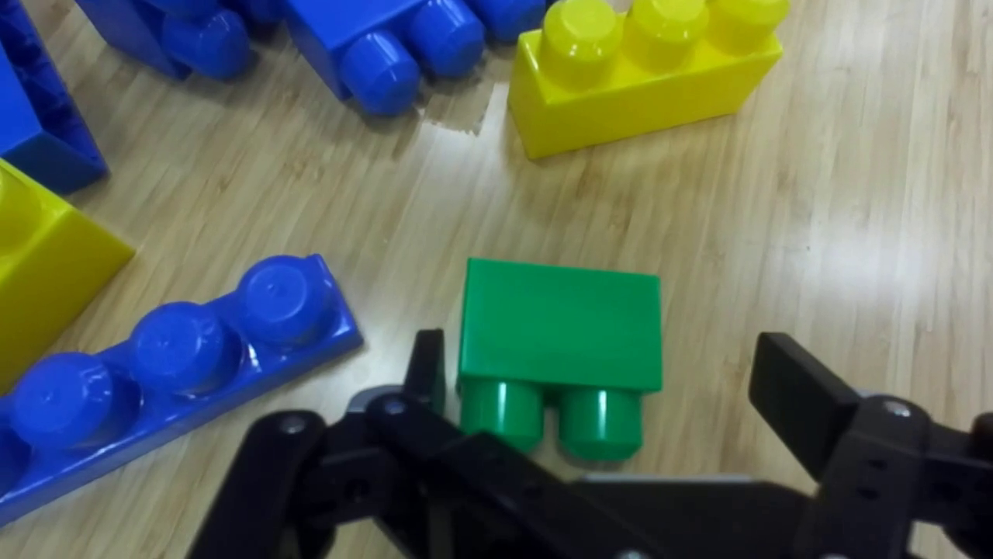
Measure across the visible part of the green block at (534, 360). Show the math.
Physical size ≈ 6.1 cm
Endpoints: (460, 353), (663, 372)
Size in pixels = sqrt((663 - 460)^2 + (372 - 353)^2) = 204 px
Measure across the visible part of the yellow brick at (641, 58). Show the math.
Physical size ≈ 9.9 cm
Endpoints: (509, 89), (777, 27)
Size in pixels = sqrt((777 - 509)^2 + (89 - 27)^2) = 275 px
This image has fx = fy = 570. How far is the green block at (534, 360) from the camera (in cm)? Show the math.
Depth = focal length * physical size / size in pixels = 570 * 6.1 / 204 = 17.0 cm
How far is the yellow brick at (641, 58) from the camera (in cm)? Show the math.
Depth = focal length * physical size / size in pixels = 570 * 9.9 / 275 = 20.5 cm
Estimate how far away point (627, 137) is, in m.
0.240
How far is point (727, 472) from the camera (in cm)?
20.0
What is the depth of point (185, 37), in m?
0.212
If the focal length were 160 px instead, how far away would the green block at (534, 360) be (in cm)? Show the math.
Depth = focal length * physical size / size in pixels = 160 * 6.1 / 204 = 4.8 cm
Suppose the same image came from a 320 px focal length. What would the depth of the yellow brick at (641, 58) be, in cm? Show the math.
Depth = focal length * physical size / size in pixels = 320 * 9.9 / 275 = 11.5 cm
